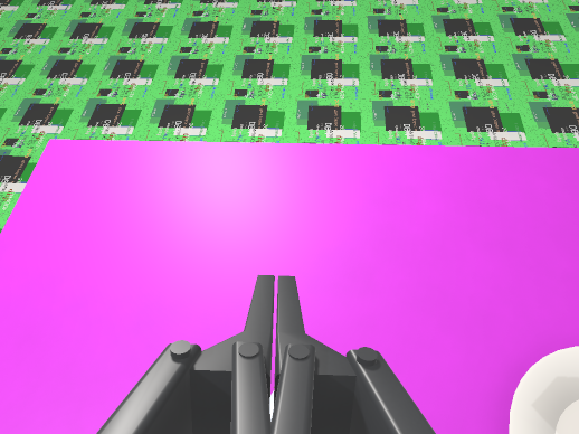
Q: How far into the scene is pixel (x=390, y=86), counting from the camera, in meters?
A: 1.841 m
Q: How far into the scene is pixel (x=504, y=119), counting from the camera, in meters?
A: 1.708 m
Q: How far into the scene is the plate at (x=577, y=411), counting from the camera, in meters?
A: 0.323 m
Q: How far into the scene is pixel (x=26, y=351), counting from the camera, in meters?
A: 0.368 m
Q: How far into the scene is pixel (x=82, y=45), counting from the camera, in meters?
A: 2.116 m
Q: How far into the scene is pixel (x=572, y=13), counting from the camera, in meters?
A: 2.056 m
